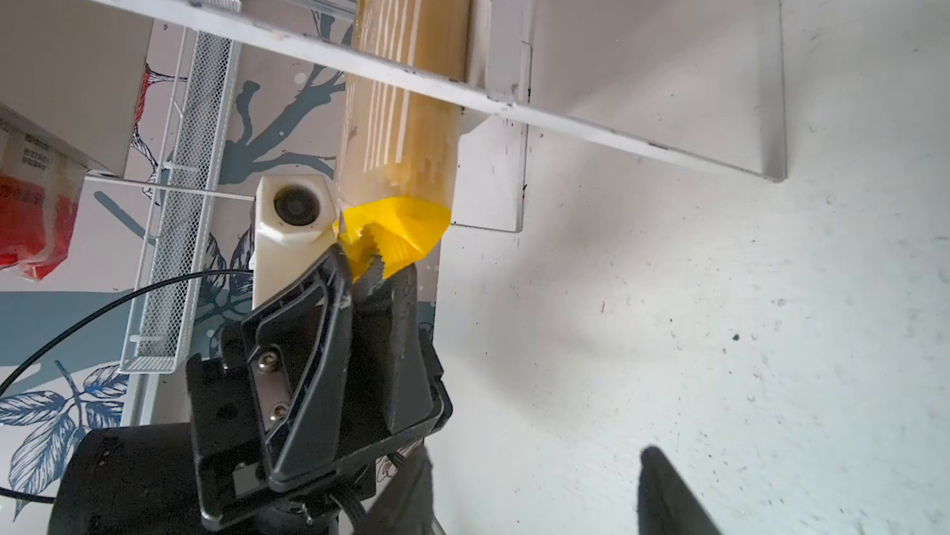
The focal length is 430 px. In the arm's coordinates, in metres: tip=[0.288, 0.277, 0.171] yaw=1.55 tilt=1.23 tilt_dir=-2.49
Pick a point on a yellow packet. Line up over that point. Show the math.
Yellow packet: at (410, 113)
Going straight down, the gripper lands at: (880, 433)
Offset right in the picture ~ -0.036 m
Offset up in the picture ~ 0.098 m
Picture right, in the arm's axes = (cos(yaw), sin(yaw)) = (cos(1.55), sin(1.55)) = (0.021, 1.000)
Picture up, in the arm's axes = (-sin(yaw), cos(yaw)) = (-1.000, 0.021)
Move = offset right * picture right + offset up * picture up = -0.036 * (0.021, 1.000) + 0.098 * (-1.000, 0.021) = (-0.099, -0.034) m
New position = tip + move = (0.288, 0.277) + (-0.099, -0.034) = (0.189, 0.243) m
Length of the move = sqrt((-0.099)**2 + (-0.034)**2) = 0.105 m
Already lined up (within 0.02 m)? 0.105 >= 0.02, so no
